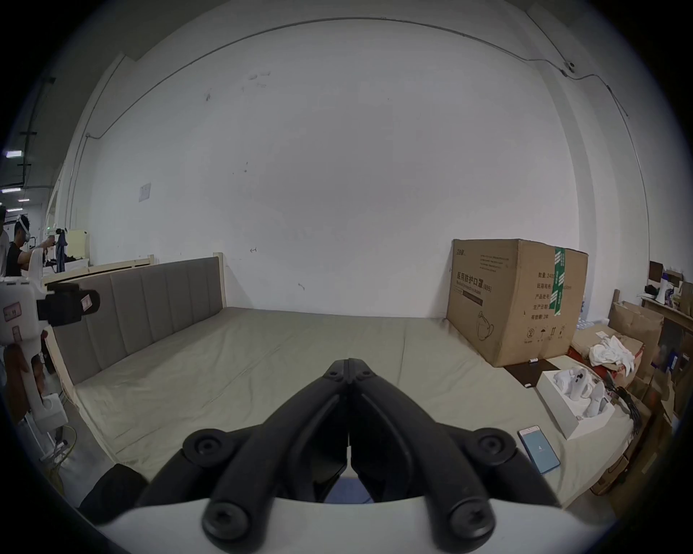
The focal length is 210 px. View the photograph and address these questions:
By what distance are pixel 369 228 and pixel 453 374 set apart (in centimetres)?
87.1

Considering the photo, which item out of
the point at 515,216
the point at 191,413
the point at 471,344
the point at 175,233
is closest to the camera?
the point at 191,413

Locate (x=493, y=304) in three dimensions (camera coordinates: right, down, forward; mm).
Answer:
(603, 111, 696)

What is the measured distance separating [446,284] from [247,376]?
115.8 centimetres

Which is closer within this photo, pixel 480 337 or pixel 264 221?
pixel 480 337

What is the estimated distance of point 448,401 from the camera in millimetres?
478

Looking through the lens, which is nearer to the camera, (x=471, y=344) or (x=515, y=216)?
(x=471, y=344)

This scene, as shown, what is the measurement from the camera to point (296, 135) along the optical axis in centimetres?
109.3

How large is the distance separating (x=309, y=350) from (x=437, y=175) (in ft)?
3.892

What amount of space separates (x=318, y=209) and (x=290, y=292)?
0.543 meters

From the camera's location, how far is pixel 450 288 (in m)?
1.167

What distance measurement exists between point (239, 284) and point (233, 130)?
45.35 inches

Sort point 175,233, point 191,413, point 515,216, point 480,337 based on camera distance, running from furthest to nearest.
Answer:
point 175,233
point 515,216
point 480,337
point 191,413

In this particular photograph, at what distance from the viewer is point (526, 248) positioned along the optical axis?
537 mm

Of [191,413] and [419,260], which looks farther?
[419,260]

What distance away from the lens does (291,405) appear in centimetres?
6.8

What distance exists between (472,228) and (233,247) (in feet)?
5.121

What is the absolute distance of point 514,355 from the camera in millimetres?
598

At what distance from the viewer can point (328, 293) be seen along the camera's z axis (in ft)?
4.073

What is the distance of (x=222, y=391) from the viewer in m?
0.477

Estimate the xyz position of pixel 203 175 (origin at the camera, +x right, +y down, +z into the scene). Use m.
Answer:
(-1.080, -0.767, 1.177)

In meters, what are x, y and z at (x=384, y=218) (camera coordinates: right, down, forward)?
(0.223, -0.344, 1.144)

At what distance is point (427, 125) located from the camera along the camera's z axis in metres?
1.012
